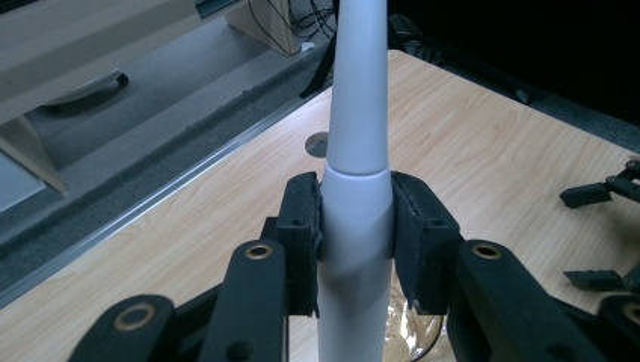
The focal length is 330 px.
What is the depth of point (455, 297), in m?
0.074
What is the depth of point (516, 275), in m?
0.063
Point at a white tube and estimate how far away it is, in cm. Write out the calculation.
Location: (353, 267)
Endpoints: (323, 179), (389, 182)
Span in pixels = √((389 - 323)² + (182 - 179)²) = 66 px
Real span ≈ 1.8 cm
Distance = focal length × real span / span in pixels = 330 × 1.8 / 66 = 9.0 cm
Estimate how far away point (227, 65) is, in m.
1.695
